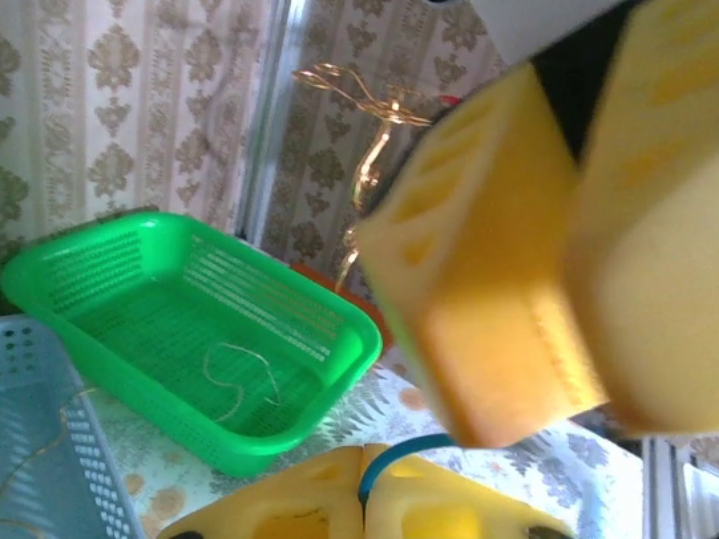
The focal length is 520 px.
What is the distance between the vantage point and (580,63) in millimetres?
97

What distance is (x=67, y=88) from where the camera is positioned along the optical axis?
54.0 centimetres

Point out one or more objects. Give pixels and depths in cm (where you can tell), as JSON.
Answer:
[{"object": "thin pale cable", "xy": [41, 538]}, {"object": "blue cable", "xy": [398, 449]}, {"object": "green basket", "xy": [259, 290], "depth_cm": 68.5}, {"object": "blue basket", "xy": [5, 364], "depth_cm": 50.5}, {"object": "pale yellow cable", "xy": [239, 386]}]

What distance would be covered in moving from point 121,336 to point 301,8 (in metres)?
0.528

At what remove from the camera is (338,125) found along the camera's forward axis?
0.817 meters

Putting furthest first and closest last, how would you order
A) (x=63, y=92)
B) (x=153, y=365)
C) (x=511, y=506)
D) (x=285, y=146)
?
(x=285, y=146), (x=153, y=365), (x=63, y=92), (x=511, y=506)

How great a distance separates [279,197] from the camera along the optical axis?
916 mm

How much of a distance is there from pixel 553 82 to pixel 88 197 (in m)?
0.646

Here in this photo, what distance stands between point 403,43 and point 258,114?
0.259m

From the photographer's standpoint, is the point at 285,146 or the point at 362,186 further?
the point at 285,146

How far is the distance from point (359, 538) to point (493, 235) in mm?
40

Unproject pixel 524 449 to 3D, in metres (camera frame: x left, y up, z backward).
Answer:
(-0.212, -0.232, -0.659)

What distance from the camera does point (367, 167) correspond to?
65.4cm

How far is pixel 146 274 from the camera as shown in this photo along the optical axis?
717mm

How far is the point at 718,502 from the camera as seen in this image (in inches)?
26.62

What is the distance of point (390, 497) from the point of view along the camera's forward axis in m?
0.071

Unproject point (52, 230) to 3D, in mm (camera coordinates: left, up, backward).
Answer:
(360, 46, -601)

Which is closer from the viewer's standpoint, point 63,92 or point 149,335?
point 63,92
